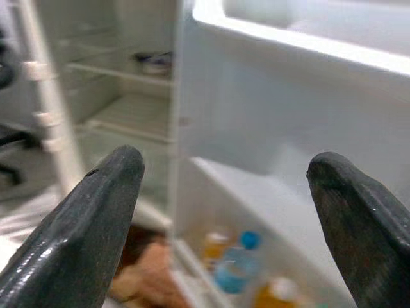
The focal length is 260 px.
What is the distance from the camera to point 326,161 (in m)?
0.088

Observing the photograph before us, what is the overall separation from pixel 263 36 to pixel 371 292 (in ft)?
0.787

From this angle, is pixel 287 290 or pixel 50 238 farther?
pixel 287 290

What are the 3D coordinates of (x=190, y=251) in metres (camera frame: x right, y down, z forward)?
(-0.029, 0.198, 0.517)

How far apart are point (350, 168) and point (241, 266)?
39.0 centimetres

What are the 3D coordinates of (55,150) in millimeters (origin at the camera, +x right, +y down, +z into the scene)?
(-397, -3, 685)

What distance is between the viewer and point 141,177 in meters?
0.097

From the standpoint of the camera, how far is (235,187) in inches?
14.27

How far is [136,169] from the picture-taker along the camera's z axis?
0.090 m

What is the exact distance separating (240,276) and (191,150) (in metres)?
0.221

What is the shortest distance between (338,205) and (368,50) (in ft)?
0.529

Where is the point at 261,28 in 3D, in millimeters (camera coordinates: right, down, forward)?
(56, -120, 255)

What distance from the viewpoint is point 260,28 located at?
0.839ft

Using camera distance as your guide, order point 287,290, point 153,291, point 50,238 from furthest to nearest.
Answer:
point 153,291
point 287,290
point 50,238

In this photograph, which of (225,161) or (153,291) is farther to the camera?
(153,291)

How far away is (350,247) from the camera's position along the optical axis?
7.3cm

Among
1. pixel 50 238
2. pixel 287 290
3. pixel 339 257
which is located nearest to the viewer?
pixel 50 238

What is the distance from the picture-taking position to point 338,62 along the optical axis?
0.679 ft

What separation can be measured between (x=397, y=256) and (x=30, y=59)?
688 millimetres

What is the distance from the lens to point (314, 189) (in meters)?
0.096

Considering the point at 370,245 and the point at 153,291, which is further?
the point at 153,291

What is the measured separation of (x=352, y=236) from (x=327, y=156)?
2.9 centimetres

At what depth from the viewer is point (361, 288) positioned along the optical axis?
0.227ft
